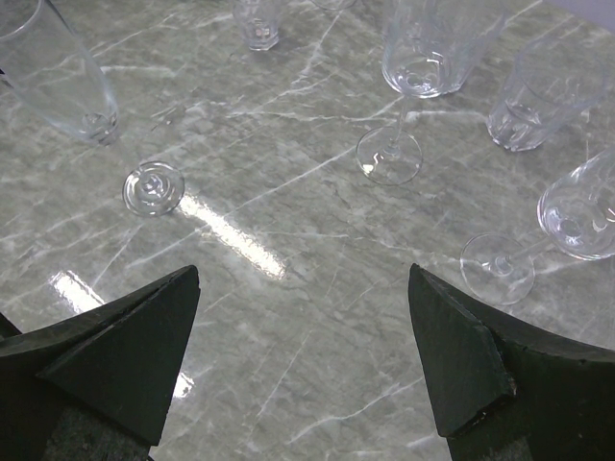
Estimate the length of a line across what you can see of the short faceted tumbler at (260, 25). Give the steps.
Real size ≈ 4.8 cm
Edges: (238, 25), (278, 25)
Apparent size = 278 - 238 = 40 px
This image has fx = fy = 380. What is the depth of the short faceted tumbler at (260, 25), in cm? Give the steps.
Depth = focal length * real size / apparent size = 380 * 4.8 / 40 = 45.6 cm
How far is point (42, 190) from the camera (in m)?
0.407
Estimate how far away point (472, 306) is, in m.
0.100
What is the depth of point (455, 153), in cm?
42.3
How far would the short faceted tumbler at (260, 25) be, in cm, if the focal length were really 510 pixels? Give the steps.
Depth = focal length * real size / apparent size = 510 * 4.8 / 40 = 61.2 cm
